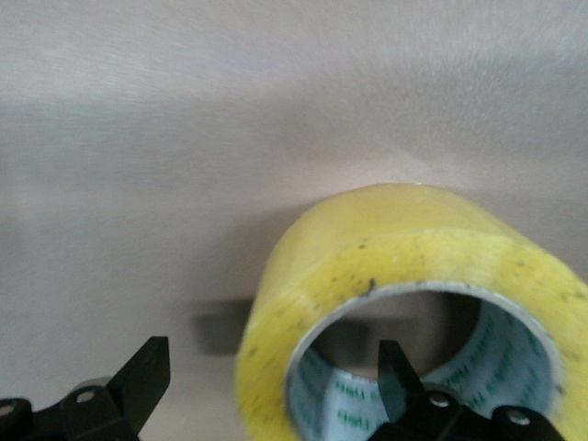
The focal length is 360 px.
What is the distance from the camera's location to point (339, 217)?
11.1 centimetres

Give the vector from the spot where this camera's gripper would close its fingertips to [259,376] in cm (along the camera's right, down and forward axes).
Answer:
(-0.1, -1.7, -5.7)

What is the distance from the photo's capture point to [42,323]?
0.16m

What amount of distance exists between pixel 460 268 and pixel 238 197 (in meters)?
0.08

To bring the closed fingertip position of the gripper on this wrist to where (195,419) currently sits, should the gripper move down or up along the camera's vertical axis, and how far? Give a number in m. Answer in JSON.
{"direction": "down", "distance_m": 0.034}

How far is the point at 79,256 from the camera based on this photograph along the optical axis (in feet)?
0.48

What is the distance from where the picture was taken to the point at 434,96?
0.12 m

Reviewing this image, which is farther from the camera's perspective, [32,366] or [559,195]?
[32,366]

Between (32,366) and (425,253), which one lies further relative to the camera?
(32,366)

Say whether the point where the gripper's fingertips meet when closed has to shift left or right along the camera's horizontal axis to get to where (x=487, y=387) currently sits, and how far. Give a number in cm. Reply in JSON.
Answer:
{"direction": "right", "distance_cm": 8.3}

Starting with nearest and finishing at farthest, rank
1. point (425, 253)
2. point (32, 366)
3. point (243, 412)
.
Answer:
point (425, 253), point (243, 412), point (32, 366)

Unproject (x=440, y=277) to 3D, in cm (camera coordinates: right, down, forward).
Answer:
(3.7, 1.4, 9.1)

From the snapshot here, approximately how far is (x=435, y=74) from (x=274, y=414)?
0.12 meters

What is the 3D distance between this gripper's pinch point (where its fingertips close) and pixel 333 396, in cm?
3.1

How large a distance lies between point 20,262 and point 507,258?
0.18 m

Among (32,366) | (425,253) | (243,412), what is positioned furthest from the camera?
(32,366)

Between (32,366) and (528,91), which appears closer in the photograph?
(528,91)

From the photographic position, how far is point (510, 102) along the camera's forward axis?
11.7 cm

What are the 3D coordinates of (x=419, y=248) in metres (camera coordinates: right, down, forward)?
(0.031, 0.006, 0.089)

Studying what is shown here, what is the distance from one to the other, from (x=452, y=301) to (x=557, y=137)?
0.07 meters

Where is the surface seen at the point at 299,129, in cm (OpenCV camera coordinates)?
(0.1, -3.3, 12.5)

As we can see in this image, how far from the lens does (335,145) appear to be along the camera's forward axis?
126 millimetres

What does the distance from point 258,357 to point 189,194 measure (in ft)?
0.22

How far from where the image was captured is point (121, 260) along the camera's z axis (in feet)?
0.48

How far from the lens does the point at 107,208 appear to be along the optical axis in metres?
0.14

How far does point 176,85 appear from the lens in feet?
0.40

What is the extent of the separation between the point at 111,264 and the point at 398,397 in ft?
0.40
